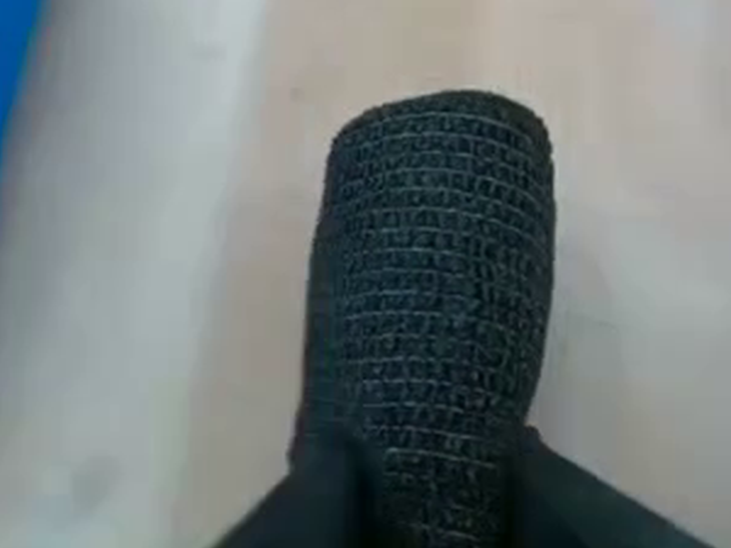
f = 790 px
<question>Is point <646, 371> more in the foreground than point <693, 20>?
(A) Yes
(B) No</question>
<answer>A</answer>
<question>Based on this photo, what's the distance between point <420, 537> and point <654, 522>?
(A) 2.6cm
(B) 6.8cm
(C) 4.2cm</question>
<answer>A</answer>
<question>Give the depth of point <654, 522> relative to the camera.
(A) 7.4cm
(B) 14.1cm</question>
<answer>A</answer>
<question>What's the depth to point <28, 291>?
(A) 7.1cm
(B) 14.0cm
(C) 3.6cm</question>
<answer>B</answer>
